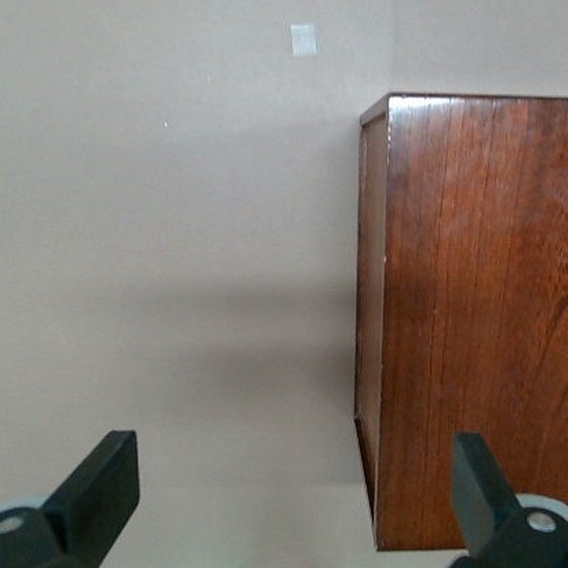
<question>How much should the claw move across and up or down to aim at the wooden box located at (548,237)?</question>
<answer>Right by 0.164 metres, up by 0.047 metres</answer>
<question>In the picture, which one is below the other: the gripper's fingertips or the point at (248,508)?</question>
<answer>The point at (248,508)</answer>
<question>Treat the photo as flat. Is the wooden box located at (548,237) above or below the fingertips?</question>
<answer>Above</answer>
